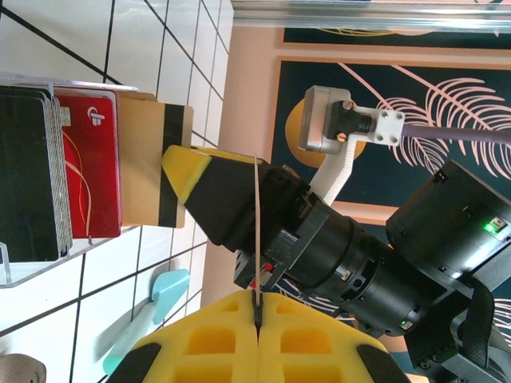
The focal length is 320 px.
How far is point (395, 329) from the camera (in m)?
0.211
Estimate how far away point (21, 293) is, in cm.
21.6
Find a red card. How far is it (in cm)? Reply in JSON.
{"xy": [89, 127], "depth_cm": 18.5}
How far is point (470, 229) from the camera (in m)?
0.177
